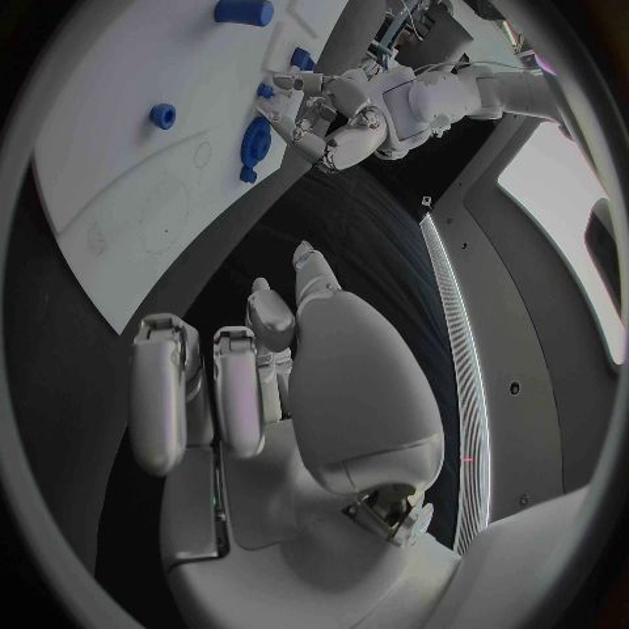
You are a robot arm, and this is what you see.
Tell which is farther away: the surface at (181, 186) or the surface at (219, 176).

the surface at (219, 176)

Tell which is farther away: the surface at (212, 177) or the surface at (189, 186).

the surface at (212, 177)

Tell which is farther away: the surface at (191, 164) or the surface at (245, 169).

the surface at (245, 169)

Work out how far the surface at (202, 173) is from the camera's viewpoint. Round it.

14 centimeters

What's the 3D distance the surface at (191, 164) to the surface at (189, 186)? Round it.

2 centimeters

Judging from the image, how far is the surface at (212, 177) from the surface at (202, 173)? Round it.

2 centimeters

